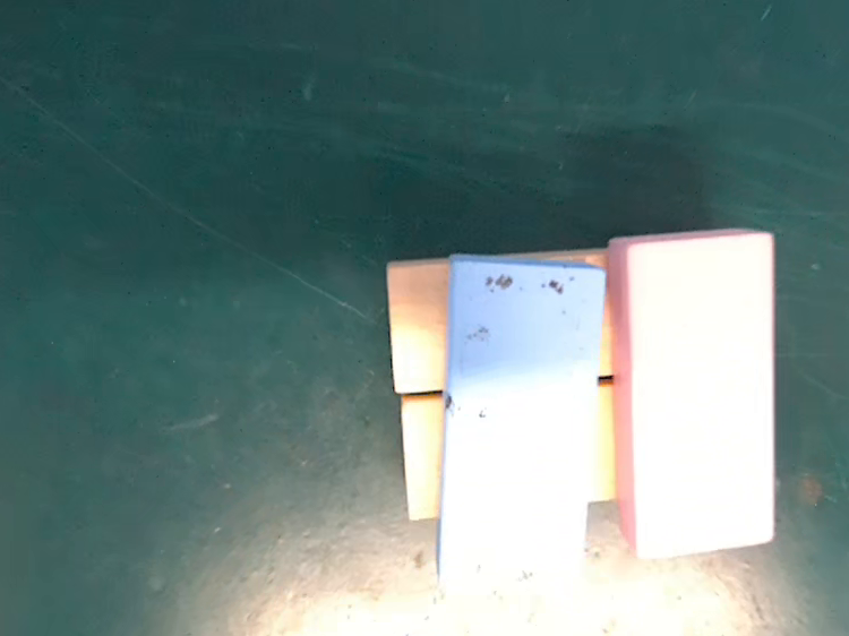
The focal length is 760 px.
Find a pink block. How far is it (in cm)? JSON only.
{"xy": [691, 282], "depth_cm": 14.7}
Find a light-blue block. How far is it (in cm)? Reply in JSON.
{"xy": [525, 310], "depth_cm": 14.3}
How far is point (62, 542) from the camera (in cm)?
16.5
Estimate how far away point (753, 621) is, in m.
0.19
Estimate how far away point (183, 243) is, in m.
0.16
